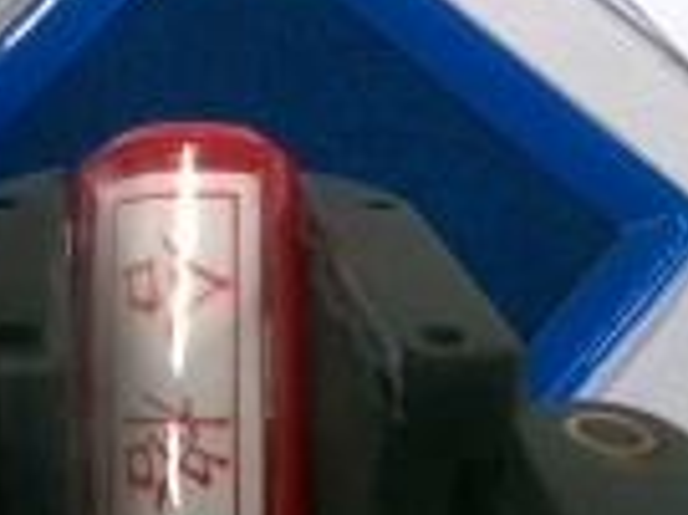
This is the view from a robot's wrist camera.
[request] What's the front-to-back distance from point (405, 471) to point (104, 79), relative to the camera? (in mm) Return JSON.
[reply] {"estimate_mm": 55}
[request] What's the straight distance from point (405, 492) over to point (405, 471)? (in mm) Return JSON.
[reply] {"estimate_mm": 2}
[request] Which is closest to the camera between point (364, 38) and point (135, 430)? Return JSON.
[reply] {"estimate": "point (135, 430)"}
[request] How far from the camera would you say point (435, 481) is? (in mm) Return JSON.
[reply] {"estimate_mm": 87}
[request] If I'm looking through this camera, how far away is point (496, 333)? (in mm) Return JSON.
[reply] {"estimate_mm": 88}
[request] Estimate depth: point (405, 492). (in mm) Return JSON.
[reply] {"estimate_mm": 87}
